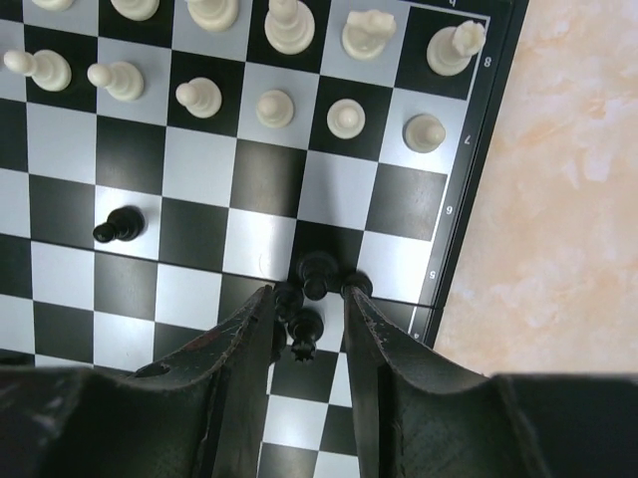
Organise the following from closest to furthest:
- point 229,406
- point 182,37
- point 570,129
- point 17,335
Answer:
point 229,406 < point 182,37 < point 570,129 < point 17,335

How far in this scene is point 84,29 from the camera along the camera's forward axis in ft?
0.529

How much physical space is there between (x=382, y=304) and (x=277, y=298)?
51 mm

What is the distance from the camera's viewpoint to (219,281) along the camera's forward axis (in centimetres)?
18.9

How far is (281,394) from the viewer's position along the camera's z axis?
206mm

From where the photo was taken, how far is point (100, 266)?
189 millimetres

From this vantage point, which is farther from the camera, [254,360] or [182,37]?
[182,37]

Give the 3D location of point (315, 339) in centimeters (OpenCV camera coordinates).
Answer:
(-0.2, 4.4, 17.9)

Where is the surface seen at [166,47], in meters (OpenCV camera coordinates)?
(-0.064, -0.082, 0.162)

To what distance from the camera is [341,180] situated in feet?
0.573

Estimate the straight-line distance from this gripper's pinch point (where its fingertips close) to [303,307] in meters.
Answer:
0.040

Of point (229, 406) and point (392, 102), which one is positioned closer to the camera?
point (229, 406)

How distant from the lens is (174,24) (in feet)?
0.523

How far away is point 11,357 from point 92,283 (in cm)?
6.7

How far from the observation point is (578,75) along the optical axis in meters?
0.175

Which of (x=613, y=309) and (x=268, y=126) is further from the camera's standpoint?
(x=613, y=309)

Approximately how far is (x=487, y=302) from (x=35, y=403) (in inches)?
8.18

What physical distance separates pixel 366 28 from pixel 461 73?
0.051 m

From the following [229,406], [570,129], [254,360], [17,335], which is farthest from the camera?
[17,335]

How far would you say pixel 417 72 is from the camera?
0.530 ft

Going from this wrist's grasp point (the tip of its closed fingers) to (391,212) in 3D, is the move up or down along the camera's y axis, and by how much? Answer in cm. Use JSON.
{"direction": "up", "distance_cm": 3.4}

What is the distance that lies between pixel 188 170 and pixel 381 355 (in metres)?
0.129

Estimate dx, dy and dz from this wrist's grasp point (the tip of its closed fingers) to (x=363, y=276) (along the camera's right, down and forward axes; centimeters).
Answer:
(2.4, -0.4, 3.3)

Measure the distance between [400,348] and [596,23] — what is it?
17.7cm

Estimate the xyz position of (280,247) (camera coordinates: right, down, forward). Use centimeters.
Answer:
(-1.8, 0.2, 18.4)

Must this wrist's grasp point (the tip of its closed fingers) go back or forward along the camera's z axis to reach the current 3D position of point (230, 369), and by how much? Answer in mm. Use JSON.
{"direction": "back", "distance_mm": 75}

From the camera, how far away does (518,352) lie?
0.699 feet
